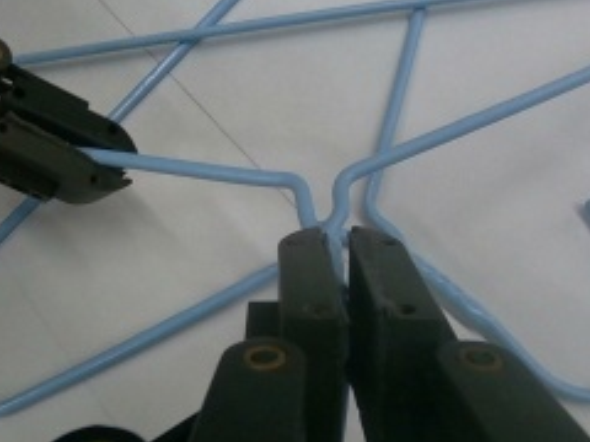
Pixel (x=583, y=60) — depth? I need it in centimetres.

20 cm

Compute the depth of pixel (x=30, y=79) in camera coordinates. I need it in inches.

6 in

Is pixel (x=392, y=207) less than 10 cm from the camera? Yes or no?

no

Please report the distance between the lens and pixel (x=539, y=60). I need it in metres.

0.20 m

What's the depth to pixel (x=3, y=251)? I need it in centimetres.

19 cm

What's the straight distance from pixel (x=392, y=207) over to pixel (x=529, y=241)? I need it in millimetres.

46 mm

